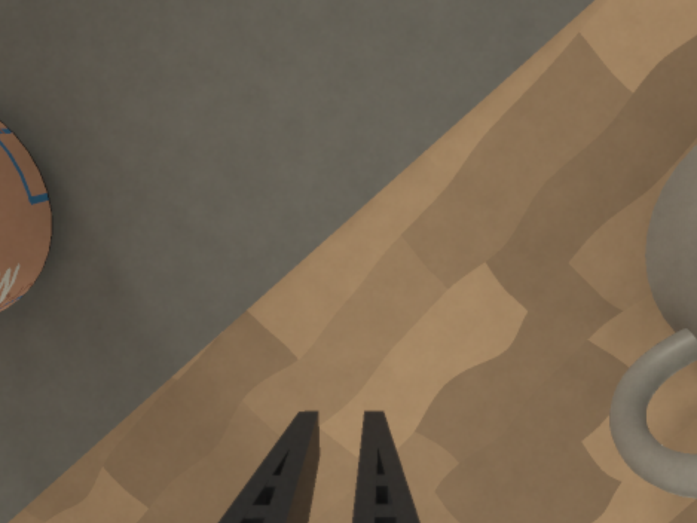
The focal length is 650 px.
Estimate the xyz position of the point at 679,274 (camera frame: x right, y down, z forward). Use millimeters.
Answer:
(95, 4, 179)

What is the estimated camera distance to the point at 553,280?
210 mm

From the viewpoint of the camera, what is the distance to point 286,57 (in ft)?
0.66

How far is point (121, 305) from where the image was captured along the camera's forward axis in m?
0.22

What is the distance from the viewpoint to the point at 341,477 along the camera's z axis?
232 millimetres

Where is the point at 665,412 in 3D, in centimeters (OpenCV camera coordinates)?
(11.0, 5.2, 21.7)

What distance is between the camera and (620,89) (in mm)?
195

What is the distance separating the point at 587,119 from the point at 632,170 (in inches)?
0.85

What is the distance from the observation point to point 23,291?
0.703 feet

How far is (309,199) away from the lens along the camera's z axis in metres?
0.21

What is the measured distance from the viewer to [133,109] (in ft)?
0.68

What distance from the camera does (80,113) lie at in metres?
0.21

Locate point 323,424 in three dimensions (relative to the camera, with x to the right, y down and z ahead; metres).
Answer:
(-0.009, 0.057, 0.228)
